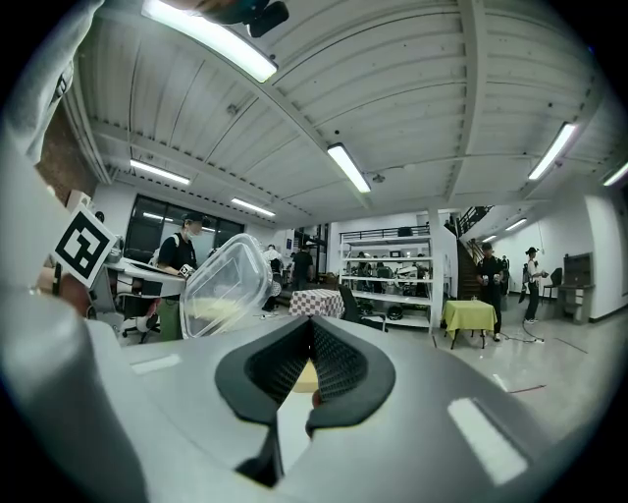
Q: distance camera the spot at (382, 309)
In m, please. Format: JSON
A: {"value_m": 3.32}
Q: How far away does the spot at (258, 126) sit from the point where this was shot (m)? Format: JSON
A: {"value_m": 1.68}
Q: What is the range offset of the spot at (378, 305) behind the spot at (349, 152) (m)? Format: JSON
A: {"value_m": 1.28}
Q: How far away does the spot at (250, 126) sit from the point where this was shot (m)? Format: JSON
A: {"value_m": 1.66}
Q: From where this photo was taken, how far away is the spot at (395, 162) (m)? Format: JSON
A: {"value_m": 2.17}
Q: What's the depth to the spot at (261, 197) (m)? Format: JSON
A: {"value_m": 3.47}
Q: distance from the spot at (258, 126) to the spot at (395, 162) (m)? Format: JSON
A: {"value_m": 2.26}
Q: In three-dimensional space, how far apart are the spot at (250, 126) and the spot at (349, 152) (m)? Format: JSON
A: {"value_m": 1.55}
